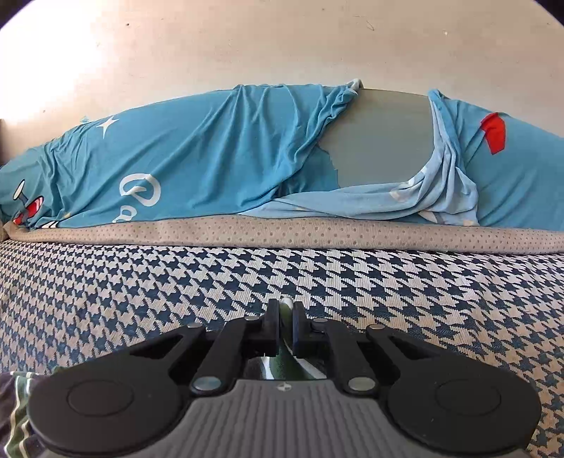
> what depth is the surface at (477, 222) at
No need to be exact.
Looks like 26 cm.
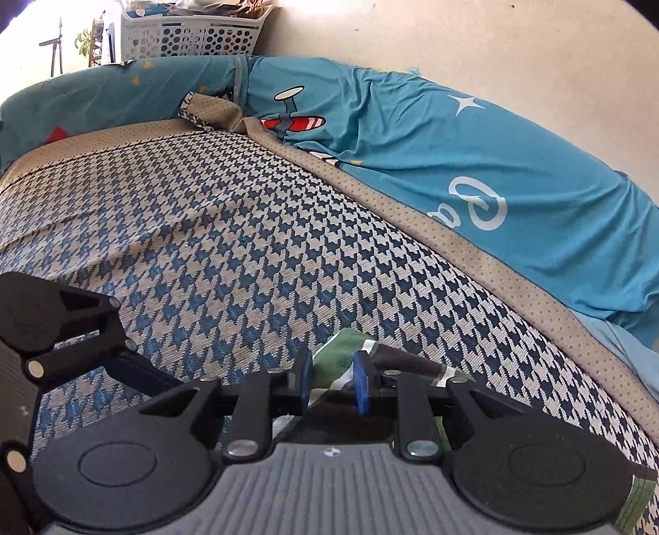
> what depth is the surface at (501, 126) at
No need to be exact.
Looks like 27 cm.
